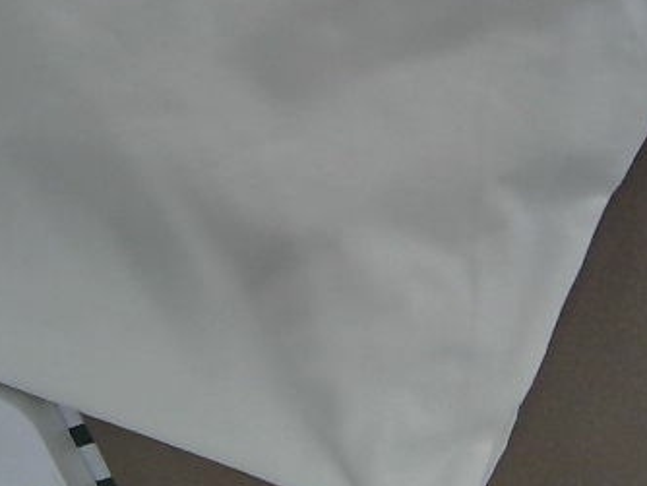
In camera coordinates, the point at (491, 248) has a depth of 22.1 cm.
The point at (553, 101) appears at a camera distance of 20.6 cm.
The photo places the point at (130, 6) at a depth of 20.7 cm.
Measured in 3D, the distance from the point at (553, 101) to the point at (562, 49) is 1.2 cm.
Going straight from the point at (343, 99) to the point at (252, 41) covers 2.5 cm.
